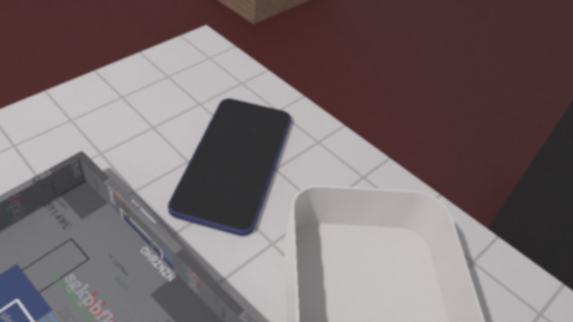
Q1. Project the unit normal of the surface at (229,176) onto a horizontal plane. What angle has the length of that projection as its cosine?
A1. Roughly 90°

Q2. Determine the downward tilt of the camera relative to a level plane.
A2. Roughly 47°

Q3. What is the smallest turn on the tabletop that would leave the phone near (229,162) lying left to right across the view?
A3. Roughly 77°

